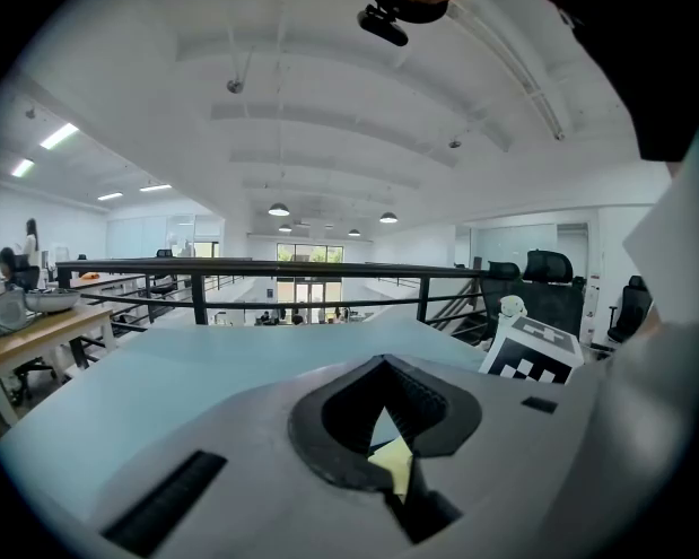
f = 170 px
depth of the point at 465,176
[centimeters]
It's roughly 355.7 centimeters from the lens.
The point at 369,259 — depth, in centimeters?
The point at 369,259 sits about 717.8 centimeters away.
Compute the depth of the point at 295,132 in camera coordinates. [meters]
Roughly 2.890 meters.
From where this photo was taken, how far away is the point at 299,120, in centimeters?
About 245.3 centimeters.
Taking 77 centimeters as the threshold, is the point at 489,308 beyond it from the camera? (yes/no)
yes
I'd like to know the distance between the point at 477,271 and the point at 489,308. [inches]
Somewhere around 14.5 inches.
